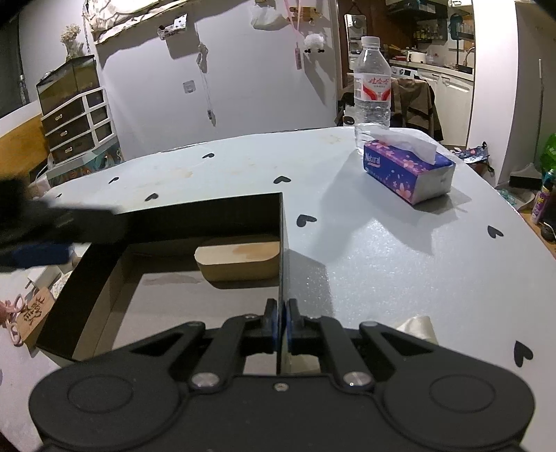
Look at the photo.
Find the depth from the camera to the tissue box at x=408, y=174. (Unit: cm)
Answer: ~29.0 cm
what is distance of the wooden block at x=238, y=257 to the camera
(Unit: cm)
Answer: ~23.2 cm
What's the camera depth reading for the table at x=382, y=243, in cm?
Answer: ~26.3 cm
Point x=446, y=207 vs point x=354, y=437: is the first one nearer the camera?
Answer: no
